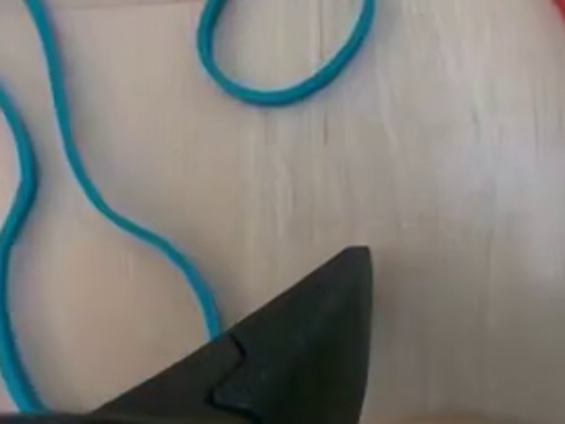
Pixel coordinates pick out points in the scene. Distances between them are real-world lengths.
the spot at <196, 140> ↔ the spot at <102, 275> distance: 2.4 centimeters
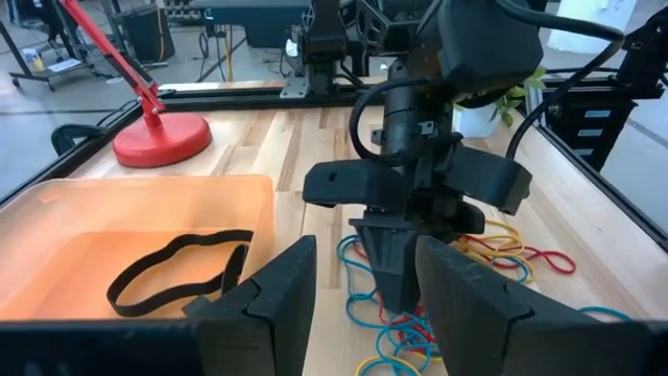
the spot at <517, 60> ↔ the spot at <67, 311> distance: 40.1 centimeters
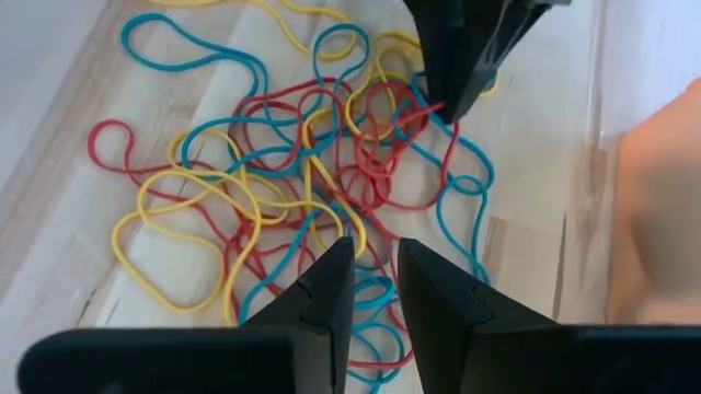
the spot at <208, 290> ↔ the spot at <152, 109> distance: 10.5 centimeters
